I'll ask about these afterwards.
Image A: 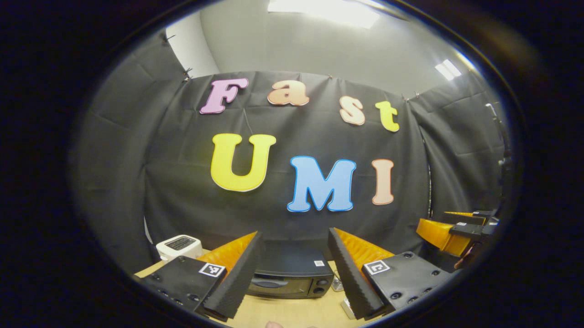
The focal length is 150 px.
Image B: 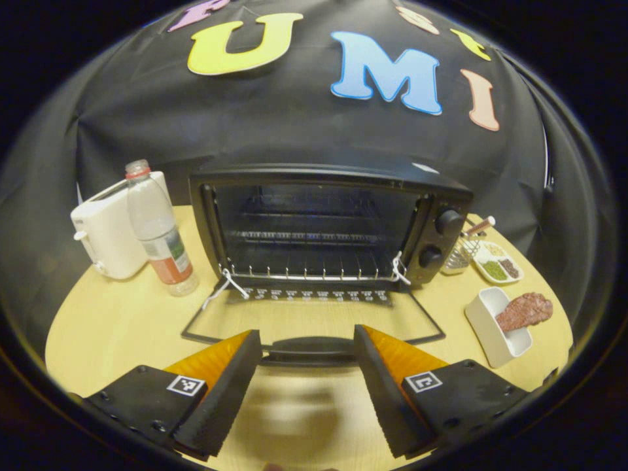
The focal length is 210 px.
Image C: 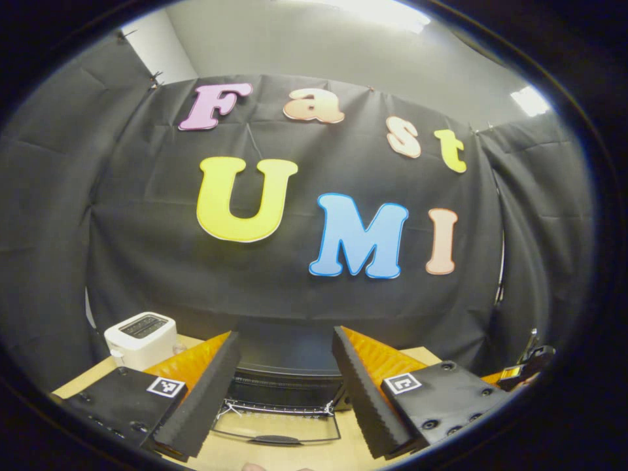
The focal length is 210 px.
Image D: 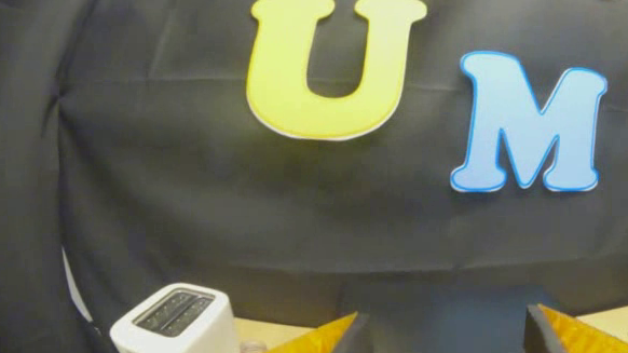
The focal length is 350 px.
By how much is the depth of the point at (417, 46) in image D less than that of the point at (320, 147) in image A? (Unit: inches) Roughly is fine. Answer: 6
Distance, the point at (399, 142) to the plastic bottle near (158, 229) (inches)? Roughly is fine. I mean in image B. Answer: 24
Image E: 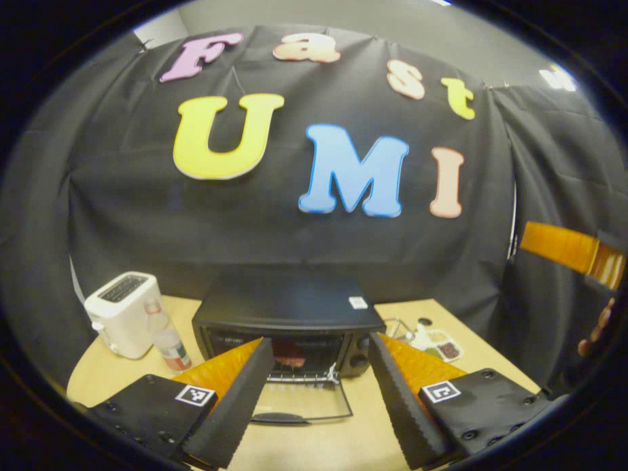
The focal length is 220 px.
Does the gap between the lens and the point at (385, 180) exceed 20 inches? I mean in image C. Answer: Yep
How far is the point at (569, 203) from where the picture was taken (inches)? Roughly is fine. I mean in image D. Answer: 22
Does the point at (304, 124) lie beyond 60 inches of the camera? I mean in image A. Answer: Nope
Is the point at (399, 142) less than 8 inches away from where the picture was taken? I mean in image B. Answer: Nope
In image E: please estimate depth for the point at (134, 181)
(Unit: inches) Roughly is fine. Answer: 20
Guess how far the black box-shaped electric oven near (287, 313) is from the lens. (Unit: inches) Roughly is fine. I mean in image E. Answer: 15
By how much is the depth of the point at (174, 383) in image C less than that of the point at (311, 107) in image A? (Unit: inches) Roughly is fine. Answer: 29
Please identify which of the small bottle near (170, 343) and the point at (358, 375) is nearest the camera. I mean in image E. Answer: small bottle near (170, 343)
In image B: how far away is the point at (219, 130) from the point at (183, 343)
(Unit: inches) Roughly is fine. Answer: 21
